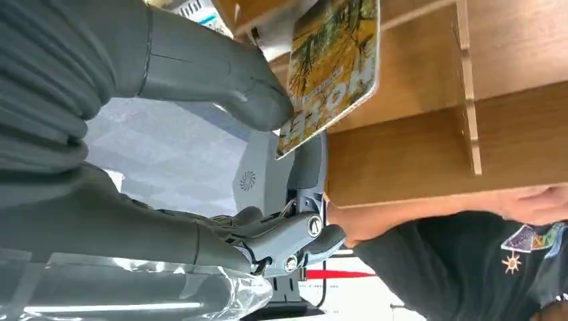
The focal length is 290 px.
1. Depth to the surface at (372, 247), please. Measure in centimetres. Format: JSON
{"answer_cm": 57.2}
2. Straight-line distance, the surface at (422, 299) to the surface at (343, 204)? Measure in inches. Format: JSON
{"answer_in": 17.7}
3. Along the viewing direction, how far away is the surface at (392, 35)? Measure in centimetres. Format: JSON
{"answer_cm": 15.9}
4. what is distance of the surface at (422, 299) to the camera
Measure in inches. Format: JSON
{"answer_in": 20.7}
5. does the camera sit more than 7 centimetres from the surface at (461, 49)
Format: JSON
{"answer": true}
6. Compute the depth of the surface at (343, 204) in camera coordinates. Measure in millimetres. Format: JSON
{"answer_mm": 196}
